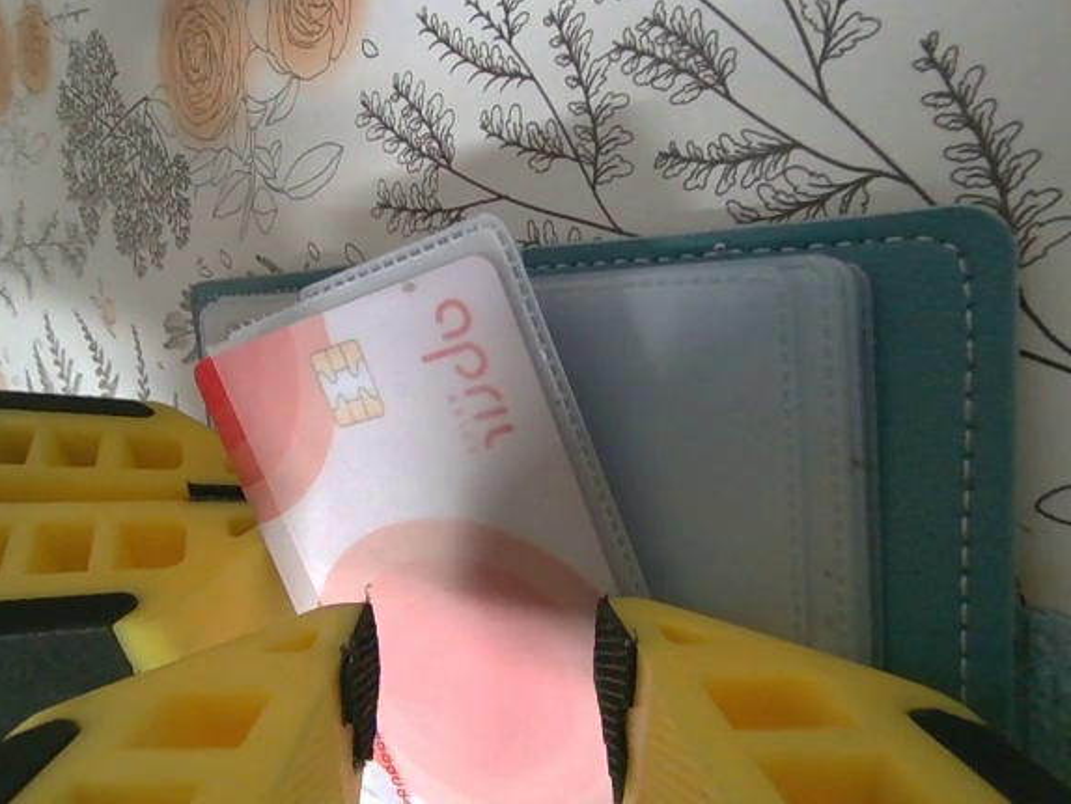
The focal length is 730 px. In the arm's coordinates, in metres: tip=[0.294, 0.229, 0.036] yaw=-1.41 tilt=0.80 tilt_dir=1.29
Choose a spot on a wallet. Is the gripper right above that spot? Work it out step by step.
Wallet: at (894, 327)
Going straight down, the gripper lands at: (524, 612)
Error right in the image ≈ 0.040 m
Error up in the image ≈ 0.040 m
Image right, in the arm's axes = (cos(yaw), sin(yaw)) = (cos(-1.41), sin(-1.41)) = (0.160, -0.987)
Image up, in the arm's axes = (-sin(yaw), cos(yaw)) = (0.987, 0.160)
Move = error right × image right + error up × image up = 0.040 × (0.160, -0.987) + 0.040 × (0.987, 0.160) = (0.046, -0.033) m
Goal = tip + move = (0.294, 0.229) + (0.046, -0.033) = (0.340, 0.196) m
Distance to move = √(0.046² + (-0.033)²) = 0.057 m
Lined up (within 0.02 m)? 0.057 ≥ 0.02, so no
